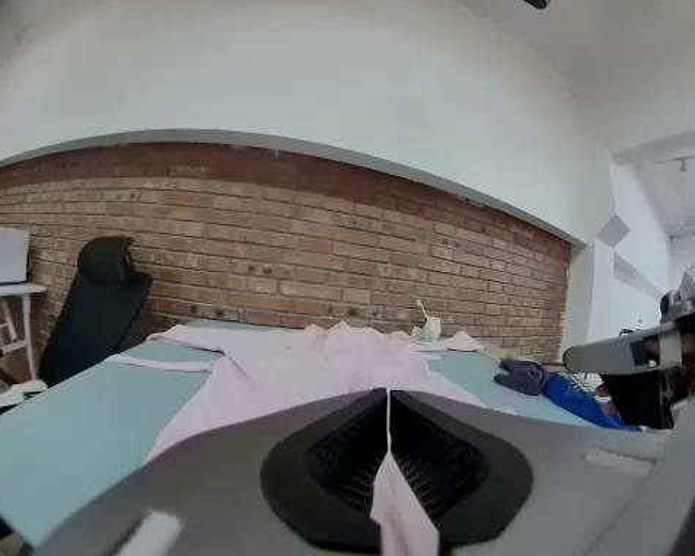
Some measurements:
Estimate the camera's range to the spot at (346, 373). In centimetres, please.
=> Approx. 43.3 cm
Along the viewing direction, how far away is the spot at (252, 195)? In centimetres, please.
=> Approx. 80.9 cm
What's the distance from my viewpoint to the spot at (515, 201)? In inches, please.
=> Approx. 32.9 in
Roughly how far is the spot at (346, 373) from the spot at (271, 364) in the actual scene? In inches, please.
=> Approx. 6.0 in
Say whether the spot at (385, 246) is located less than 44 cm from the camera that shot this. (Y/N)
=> N
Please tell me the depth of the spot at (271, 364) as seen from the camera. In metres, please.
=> Approx. 0.427 m
